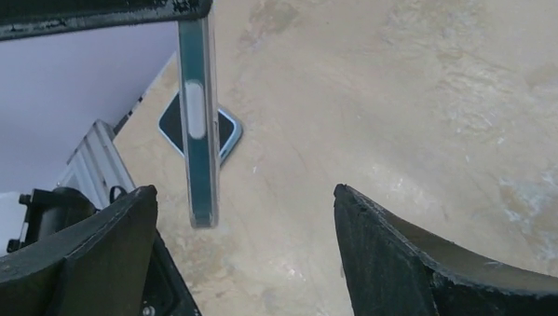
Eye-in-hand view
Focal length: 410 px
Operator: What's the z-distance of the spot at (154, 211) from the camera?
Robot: Somewhere near 143 millimeters.
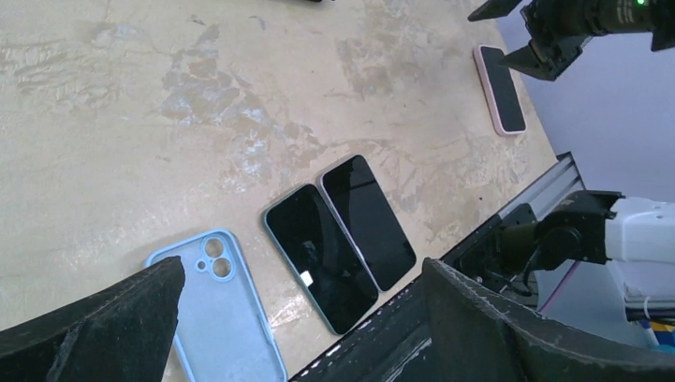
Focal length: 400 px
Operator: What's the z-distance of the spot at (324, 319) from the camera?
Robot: Somewhere near 389 millimeters.
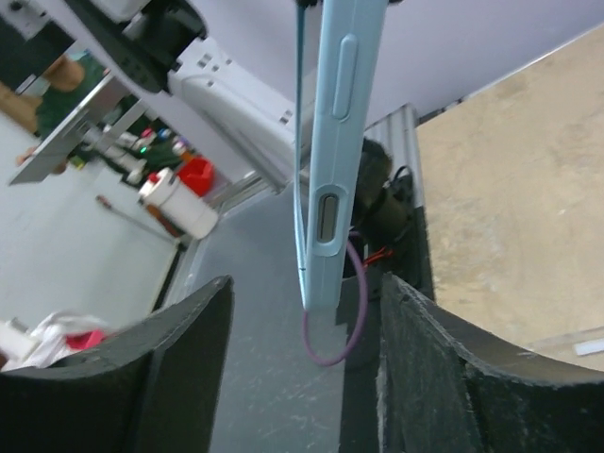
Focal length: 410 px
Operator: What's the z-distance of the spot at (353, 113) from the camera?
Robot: Somewhere near 94 millimeters.
